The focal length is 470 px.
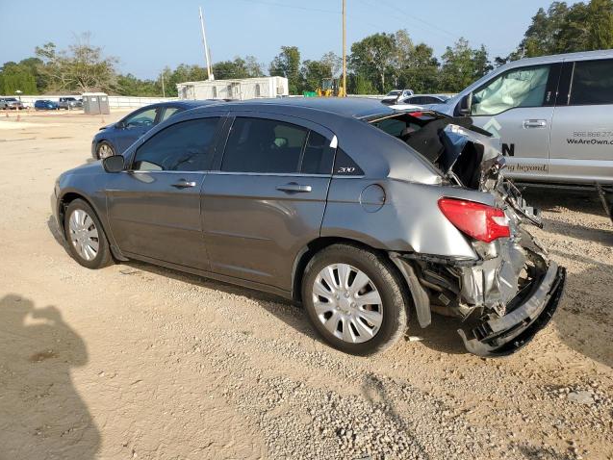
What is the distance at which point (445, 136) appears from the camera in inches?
131

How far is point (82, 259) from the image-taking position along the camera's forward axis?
192 inches

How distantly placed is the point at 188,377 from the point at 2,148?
1745 cm

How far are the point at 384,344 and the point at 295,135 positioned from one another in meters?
1.56

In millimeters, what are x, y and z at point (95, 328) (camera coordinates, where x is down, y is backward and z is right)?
(770, -3664, -1644)

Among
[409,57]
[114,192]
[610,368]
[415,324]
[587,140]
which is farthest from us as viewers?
[409,57]

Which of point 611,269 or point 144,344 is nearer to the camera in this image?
point 144,344

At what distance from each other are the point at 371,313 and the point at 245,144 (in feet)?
5.23

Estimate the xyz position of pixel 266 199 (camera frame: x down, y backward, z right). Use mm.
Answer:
(-215, -3336, -287)

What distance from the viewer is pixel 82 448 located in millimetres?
2417

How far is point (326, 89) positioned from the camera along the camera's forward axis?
40.1 meters

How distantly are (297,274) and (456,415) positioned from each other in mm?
1374

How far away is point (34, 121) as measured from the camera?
35.5 metres

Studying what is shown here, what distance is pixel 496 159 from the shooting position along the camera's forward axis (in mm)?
3322

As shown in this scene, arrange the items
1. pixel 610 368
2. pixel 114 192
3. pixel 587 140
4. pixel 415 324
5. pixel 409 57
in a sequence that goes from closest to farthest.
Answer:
pixel 610 368 → pixel 415 324 → pixel 114 192 → pixel 587 140 → pixel 409 57

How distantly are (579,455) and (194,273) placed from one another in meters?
2.96

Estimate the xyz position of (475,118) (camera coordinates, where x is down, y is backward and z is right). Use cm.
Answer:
(-159, -672, 242)

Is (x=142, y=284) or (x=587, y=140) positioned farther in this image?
(x=587, y=140)

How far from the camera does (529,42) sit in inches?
2281

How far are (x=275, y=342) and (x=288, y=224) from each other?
2.89 feet

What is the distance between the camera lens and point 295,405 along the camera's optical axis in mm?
2742

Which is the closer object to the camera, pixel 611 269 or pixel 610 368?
pixel 610 368

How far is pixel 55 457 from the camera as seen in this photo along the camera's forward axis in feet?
7.70
